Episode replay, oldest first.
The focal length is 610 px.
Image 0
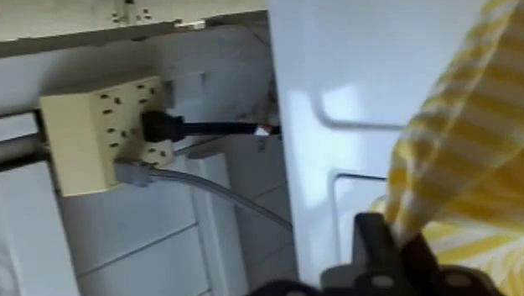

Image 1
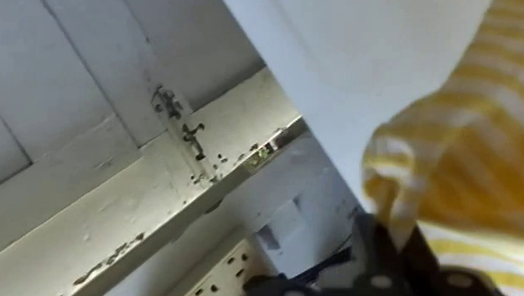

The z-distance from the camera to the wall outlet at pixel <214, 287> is 20.1 inches.
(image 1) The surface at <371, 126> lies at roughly 14.9 inches from the camera.
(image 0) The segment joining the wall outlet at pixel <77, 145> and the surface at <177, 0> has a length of 12.6 inches.
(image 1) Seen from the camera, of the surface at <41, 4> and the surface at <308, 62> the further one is the surface at <41, 4>.
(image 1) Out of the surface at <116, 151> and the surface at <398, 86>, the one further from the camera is the surface at <116, 151>.
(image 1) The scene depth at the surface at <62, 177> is 23.3 inches.
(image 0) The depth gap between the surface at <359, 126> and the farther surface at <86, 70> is 5.8 inches.
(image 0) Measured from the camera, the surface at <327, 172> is 18.8 inches away.
